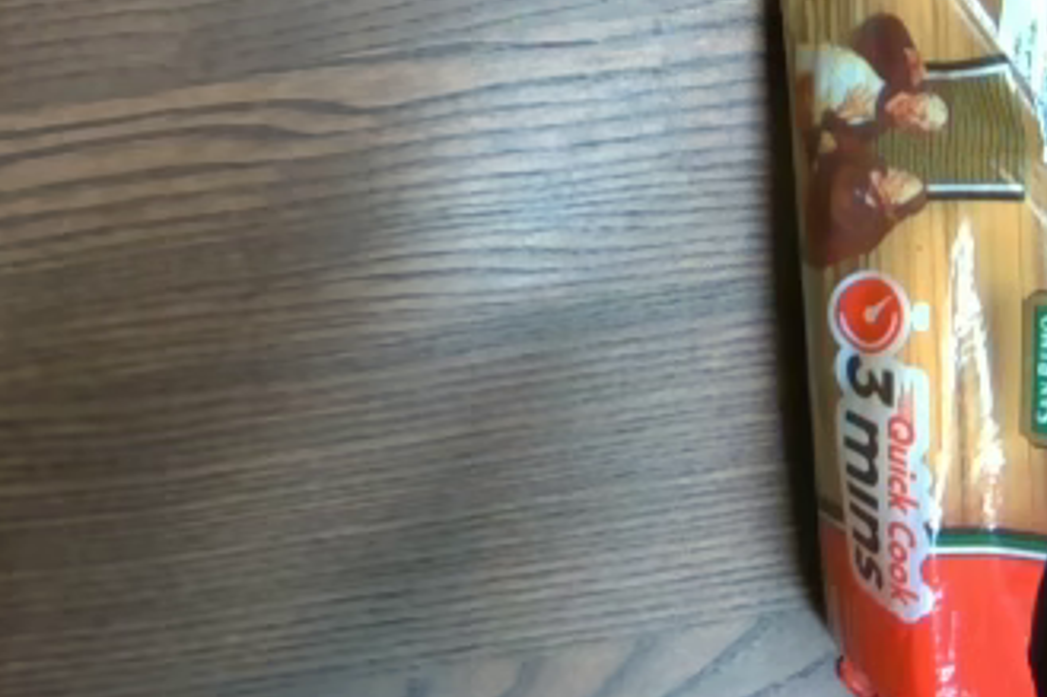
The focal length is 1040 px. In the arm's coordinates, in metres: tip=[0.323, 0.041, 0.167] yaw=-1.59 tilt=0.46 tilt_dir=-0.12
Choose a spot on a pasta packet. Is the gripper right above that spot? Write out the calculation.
Pasta packet: pixel (956, 151)
Spot straight below the gripper: (439, 353)
Gap right in the picture ≈ 0.111 m
Gap up in the picture ≈ 0.050 m
Picture right, in the arm's axes = (cos(yaw), sin(yaw)) = (cos(-1.59), sin(-1.59)) = (-0.019, -1.000)
Picture up, in the arm's axes = (-sin(yaw), cos(yaw)) = (1.000, -0.019)
Move = gap right × picture right + gap up × picture up = 0.111 × (-0.019, -1.000) + 0.050 × (1.000, -0.019) = (0.048, -0.112) m
New position = tip + move = (0.323, 0.041) + (0.048, -0.112) = (0.371, -0.071) m
Distance to move = √(0.048² + (-0.112)²) = 0.122 m
Lined up (within 0.02 m)? 0.122 ≥ 0.02, so no
